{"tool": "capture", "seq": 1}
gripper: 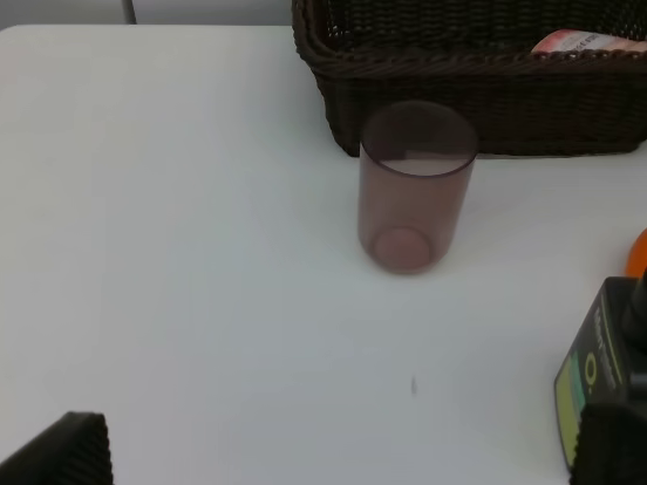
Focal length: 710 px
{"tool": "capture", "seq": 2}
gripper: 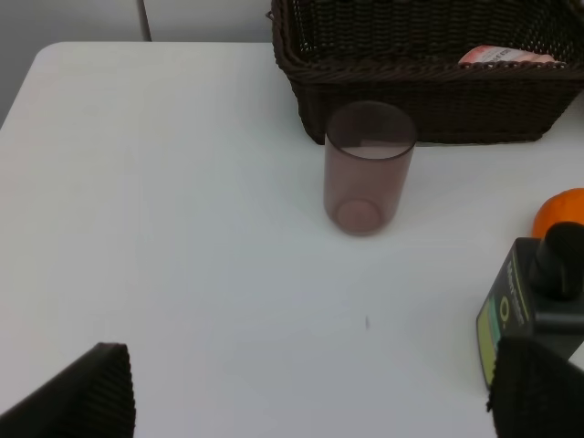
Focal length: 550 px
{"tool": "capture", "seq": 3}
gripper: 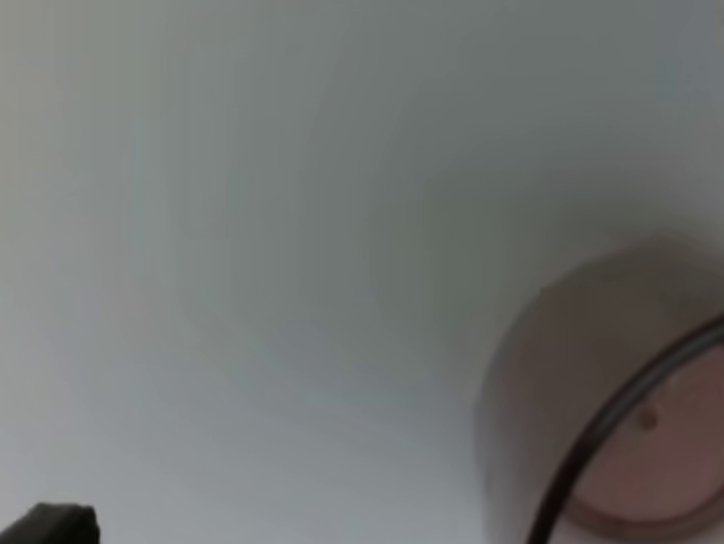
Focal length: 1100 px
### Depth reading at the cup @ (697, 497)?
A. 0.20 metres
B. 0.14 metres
A

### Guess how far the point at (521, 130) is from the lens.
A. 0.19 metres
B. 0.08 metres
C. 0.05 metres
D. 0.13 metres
A

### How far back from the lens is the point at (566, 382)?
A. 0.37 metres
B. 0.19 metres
B

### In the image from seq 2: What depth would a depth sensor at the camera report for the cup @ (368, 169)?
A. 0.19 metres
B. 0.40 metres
B

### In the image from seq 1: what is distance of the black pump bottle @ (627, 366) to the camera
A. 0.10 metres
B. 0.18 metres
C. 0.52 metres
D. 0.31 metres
D

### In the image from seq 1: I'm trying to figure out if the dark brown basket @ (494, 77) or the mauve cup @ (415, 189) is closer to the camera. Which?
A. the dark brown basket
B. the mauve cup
B

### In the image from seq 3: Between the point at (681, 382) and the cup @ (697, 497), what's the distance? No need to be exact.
0.02 metres

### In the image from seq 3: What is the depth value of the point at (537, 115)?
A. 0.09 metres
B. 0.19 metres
B

